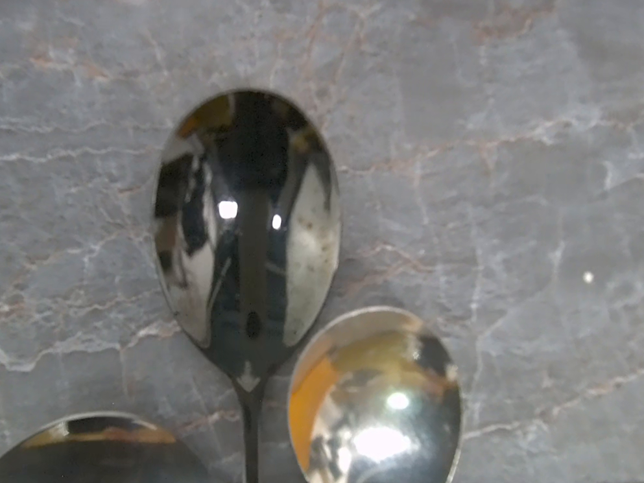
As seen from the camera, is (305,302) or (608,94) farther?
(608,94)

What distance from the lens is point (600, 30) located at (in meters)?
0.12

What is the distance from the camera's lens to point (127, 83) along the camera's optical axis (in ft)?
0.33

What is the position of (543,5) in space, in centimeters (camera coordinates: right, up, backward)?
(5.2, 5.3, -12.2)

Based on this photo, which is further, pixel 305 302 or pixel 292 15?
pixel 292 15

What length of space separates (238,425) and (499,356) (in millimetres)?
63

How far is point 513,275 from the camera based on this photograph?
4.39 inches

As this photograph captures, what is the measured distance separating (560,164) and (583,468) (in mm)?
67

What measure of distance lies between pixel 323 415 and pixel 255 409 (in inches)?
0.56

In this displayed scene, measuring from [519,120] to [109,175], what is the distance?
3.89 inches

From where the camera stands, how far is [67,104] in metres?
0.10

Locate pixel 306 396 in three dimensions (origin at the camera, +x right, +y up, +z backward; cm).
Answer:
(-0.4, -3.0, -8.7)

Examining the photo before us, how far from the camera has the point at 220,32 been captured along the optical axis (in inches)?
4.21

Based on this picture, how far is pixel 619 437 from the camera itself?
110 millimetres

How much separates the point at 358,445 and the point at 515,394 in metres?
0.04

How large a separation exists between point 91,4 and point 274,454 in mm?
109

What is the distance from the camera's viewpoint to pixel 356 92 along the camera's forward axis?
0.11 meters

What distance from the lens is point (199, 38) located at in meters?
0.11

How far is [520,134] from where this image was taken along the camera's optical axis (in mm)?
117

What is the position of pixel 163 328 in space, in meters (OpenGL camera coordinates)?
(-0.037, -0.019, -0.094)
